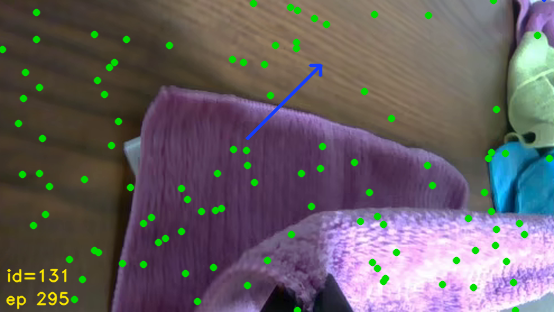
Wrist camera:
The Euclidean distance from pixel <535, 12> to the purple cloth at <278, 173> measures 55.6 cm.
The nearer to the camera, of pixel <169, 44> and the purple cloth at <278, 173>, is pixel <169, 44>.
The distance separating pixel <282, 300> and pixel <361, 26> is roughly 23.7 cm.
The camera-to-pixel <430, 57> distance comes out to 33.7 cm.
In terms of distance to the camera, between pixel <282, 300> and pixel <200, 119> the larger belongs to pixel <200, 119>.
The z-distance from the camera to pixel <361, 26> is 26.7 cm.
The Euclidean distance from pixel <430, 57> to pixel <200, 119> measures 25.9 cm.
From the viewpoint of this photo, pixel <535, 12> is 52.0 cm away.
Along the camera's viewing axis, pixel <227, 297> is 10.9 cm out.
